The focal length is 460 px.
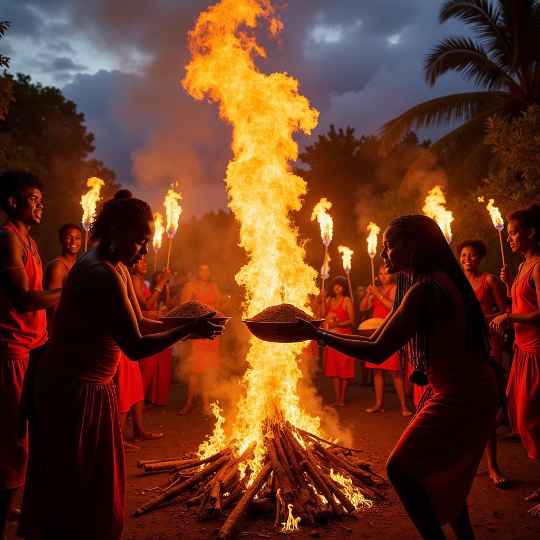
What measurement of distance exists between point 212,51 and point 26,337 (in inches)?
210

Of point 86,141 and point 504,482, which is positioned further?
point 86,141

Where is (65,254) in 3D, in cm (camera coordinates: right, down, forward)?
(-235, -17, 532)

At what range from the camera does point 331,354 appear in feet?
29.8

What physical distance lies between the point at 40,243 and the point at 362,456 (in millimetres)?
22794

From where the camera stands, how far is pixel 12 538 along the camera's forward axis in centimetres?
377

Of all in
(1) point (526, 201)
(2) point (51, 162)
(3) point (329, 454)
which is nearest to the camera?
(3) point (329, 454)

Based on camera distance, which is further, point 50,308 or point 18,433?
point 50,308

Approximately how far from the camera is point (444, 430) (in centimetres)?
280

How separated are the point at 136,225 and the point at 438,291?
6.19 feet

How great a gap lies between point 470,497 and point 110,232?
431cm

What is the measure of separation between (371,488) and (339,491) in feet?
1.74

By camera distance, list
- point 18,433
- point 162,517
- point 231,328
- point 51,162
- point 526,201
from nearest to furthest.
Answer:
point 18,433 → point 162,517 → point 526,201 → point 231,328 → point 51,162

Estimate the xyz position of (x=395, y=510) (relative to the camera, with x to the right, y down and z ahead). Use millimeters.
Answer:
(1184, 2275, 4391)

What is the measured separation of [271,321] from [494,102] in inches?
649

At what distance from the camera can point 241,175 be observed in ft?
22.7

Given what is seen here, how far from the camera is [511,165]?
28.9ft

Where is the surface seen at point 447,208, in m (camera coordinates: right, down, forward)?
(5.37, -1.88, 14.06)

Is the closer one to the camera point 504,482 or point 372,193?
point 504,482

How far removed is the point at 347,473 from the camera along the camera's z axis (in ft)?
16.3

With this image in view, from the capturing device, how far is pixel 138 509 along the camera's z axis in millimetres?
4305

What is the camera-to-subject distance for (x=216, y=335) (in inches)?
116

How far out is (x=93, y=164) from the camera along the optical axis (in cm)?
3195
